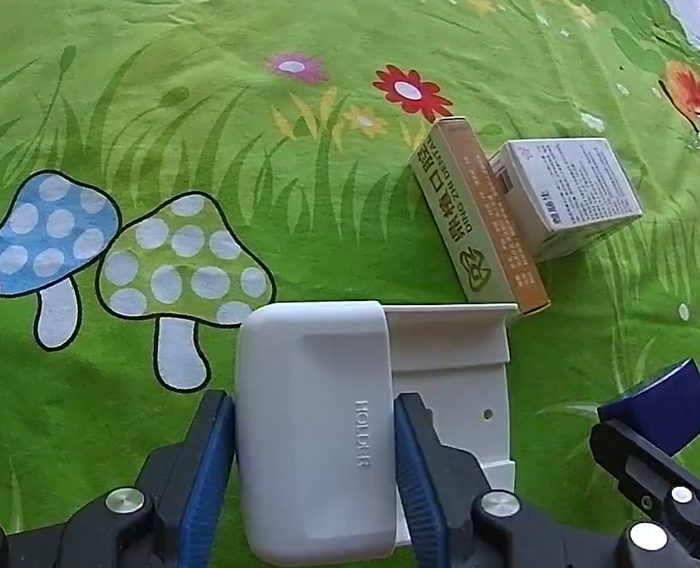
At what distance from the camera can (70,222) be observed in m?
0.16

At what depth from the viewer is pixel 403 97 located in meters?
0.23

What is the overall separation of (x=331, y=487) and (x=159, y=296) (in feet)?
0.28

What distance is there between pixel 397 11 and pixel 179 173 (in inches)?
6.53

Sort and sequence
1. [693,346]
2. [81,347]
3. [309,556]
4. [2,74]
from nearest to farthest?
1. [309,556]
2. [81,347]
3. [2,74]
4. [693,346]

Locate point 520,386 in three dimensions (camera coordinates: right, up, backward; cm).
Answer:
(6.7, -4.0, -19.2)

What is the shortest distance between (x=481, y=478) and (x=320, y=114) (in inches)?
6.53

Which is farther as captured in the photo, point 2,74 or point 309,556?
point 2,74

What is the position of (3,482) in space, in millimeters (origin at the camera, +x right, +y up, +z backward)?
(-102, -61, -120)

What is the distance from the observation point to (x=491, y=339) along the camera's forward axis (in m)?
0.15

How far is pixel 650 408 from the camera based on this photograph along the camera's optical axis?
0.16 meters

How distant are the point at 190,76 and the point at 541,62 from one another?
217mm

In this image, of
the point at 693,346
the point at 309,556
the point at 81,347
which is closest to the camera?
the point at 309,556

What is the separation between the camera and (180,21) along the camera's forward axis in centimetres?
20.5

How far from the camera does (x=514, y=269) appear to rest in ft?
0.56

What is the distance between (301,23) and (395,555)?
0.23 meters

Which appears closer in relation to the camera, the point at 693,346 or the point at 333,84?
the point at 333,84

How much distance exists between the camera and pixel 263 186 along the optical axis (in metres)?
0.19

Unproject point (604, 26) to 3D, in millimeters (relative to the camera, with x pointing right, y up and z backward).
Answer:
(218, 212, -352)

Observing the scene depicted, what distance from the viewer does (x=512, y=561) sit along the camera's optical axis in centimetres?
6.6

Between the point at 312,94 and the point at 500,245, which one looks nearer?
the point at 500,245

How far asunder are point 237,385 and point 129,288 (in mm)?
68

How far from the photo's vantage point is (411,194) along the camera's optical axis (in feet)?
0.68
